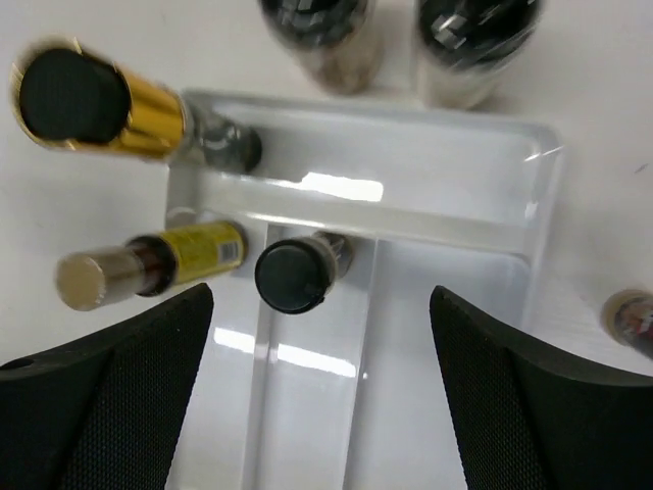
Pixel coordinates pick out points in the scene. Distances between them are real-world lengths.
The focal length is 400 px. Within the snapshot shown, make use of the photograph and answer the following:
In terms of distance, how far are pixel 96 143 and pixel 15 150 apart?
0.29 metres

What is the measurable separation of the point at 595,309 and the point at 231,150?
11.20 inches

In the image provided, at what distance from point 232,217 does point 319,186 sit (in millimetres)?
78

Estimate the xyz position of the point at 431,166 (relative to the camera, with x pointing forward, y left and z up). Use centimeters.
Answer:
(30.0, -7.1, 5.6)

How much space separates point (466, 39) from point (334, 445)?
1.013ft

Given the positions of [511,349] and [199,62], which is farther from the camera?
[199,62]

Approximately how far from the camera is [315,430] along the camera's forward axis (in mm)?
334

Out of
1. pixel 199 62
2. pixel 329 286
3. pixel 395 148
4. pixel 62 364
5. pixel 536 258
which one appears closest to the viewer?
pixel 62 364

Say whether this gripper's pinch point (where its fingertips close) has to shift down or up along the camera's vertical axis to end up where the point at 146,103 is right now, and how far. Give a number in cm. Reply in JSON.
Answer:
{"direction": "up", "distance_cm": 8.3}

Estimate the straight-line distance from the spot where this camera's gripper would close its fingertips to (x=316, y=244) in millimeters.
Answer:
84

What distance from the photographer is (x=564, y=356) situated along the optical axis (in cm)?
8.3

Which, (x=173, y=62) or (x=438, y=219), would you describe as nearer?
(x=438, y=219)

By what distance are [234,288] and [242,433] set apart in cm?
12.8

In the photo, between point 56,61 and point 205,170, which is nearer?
point 56,61

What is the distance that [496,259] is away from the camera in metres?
0.30

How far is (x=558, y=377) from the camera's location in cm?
6.5

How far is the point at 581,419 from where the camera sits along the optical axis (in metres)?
0.06

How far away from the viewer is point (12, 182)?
1.227 feet

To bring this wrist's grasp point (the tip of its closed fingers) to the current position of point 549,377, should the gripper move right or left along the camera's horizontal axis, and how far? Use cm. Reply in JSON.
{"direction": "right", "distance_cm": 4.2}

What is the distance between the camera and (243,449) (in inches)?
13.69

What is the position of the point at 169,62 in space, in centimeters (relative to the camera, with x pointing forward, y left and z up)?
(33.4, 13.9, 15.1)

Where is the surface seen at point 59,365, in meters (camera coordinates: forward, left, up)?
(0.074, 0.051, -0.023)

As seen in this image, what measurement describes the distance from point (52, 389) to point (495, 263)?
0.28 metres

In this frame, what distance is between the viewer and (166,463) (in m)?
0.11

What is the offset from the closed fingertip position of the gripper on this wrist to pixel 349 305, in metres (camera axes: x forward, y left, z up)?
(0.171, -0.017, -0.032)

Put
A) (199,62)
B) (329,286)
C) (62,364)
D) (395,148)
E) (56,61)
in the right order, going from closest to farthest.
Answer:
(62,364), (56,61), (329,286), (395,148), (199,62)

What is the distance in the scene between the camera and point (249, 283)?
33.5cm
